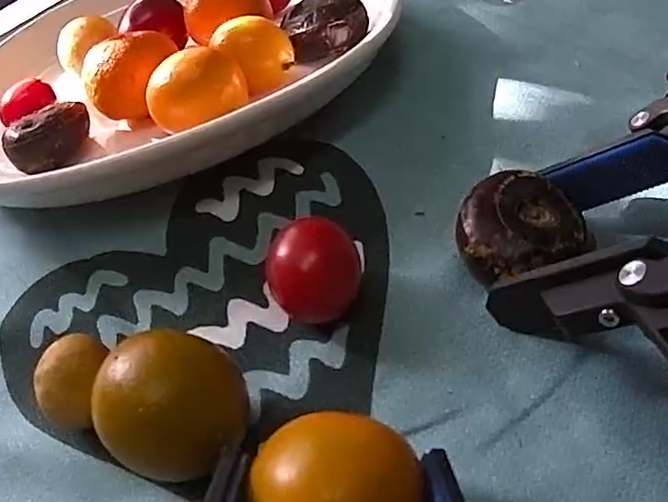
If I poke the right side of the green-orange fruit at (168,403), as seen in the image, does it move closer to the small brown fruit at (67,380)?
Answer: yes
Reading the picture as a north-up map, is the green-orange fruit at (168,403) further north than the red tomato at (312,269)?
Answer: no
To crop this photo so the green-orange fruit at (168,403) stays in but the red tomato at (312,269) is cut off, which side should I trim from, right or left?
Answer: right
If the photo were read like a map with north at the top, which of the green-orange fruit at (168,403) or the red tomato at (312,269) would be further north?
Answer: the red tomato
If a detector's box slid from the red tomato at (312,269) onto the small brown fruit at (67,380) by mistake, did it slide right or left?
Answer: left
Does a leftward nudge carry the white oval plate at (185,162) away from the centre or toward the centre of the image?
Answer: away from the centre
